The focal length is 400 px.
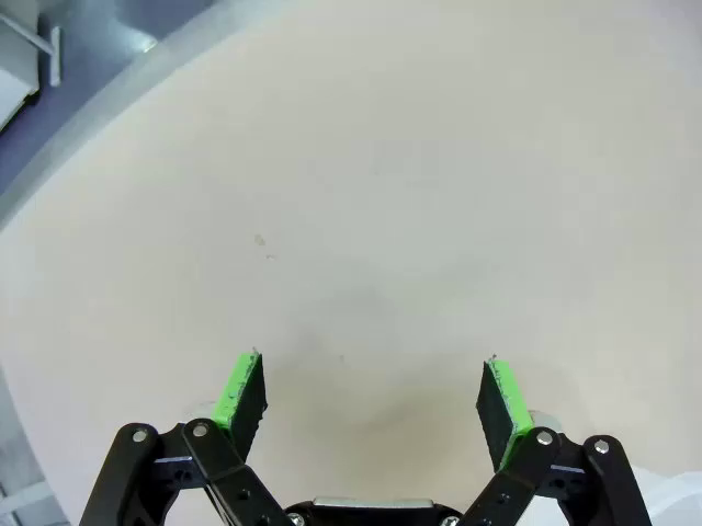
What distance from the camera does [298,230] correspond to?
0.828ft

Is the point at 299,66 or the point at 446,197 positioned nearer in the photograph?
the point at 446,197

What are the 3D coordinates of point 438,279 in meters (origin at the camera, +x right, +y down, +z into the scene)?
(0.053, 0.007, 0.237)

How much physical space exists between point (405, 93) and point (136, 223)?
0.718 feet

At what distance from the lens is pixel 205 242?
0.858 ft

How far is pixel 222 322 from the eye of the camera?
254mm

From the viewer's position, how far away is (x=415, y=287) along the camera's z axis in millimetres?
238

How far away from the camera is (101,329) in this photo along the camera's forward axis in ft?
0.881

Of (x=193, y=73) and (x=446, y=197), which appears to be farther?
(x=193, y=73)

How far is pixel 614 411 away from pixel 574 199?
0.143m

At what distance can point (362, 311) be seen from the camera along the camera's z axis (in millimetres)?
241

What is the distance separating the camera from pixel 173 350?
257mm

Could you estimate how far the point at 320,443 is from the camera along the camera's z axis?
236 millimetres

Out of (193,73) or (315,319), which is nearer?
(315,319)

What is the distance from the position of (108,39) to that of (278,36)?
143.2 centimetres

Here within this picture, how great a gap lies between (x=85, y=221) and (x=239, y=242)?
0.505 feet

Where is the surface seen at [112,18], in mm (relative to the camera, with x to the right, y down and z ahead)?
(-964, -1014, 1165)

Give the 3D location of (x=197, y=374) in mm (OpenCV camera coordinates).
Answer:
(-105, 72, 252)

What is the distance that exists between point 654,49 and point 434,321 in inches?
11.82

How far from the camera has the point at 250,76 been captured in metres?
0.272

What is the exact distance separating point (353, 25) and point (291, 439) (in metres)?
0.300
